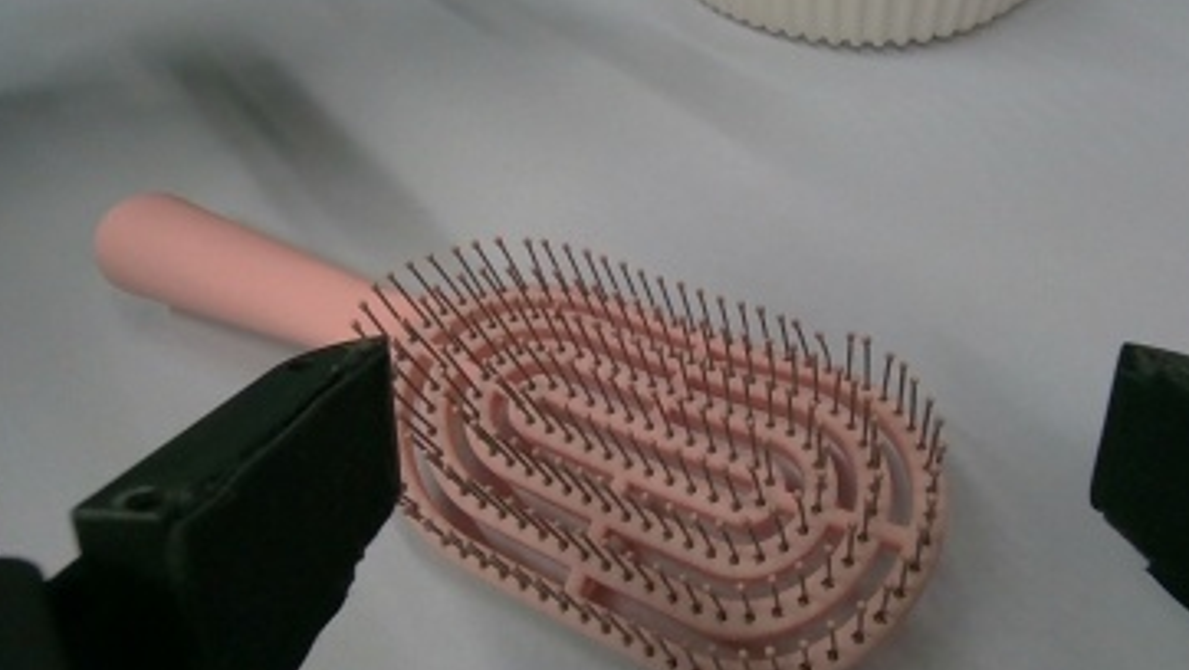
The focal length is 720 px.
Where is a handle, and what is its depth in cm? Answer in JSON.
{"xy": [182, 257], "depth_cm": 18.3}
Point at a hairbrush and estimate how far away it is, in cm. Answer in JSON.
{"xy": [674, 464], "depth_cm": 14.3}
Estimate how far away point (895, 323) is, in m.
0.169
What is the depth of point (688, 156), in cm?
21.6
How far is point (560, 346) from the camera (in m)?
0.164
